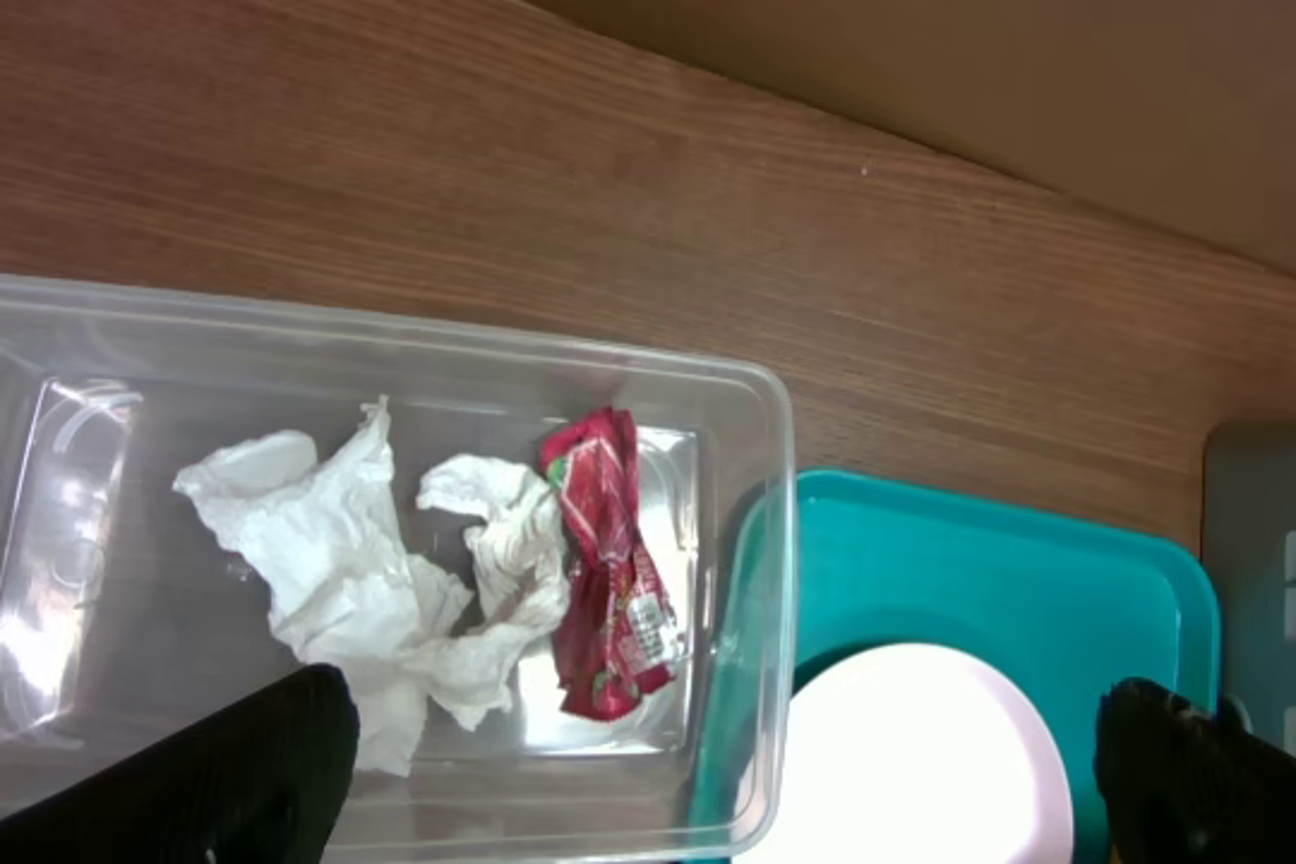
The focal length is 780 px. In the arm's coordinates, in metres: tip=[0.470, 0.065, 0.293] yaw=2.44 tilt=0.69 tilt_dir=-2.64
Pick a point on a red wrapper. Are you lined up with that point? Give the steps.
Red wrapper: pixel (618, 634)
Spot straight below the gripper: (560, 610)
Offset right in the image ≈ 0.026 m
Offset up in the image ≈ -0.011 m
Image right, in the arm's axes = (cos(yaw), sin(yaw)) = (cos(2.44), sin(2.44)) = (-0.764, 0.645)
Image up, in the arm's axes = (-sin(yaw), cos(yaw)) = (-0.645, -0.764)
Move = offset right * image right + offset up * image up = 0.026 * (-0.764, 0.645) + (-0.011) * (-0.645, -0.764) = (-0.013, 0.025) m
New position = tip + move = (0.470, 0.065) + (-0.013, 0.025) = (0.457, 0.090) m
Length of the move = sqrt((-0.013)^2 + 0.025^2) = 0.028 m
Lined up (within 0.02 m)? 0.028 >= 0.02, so no
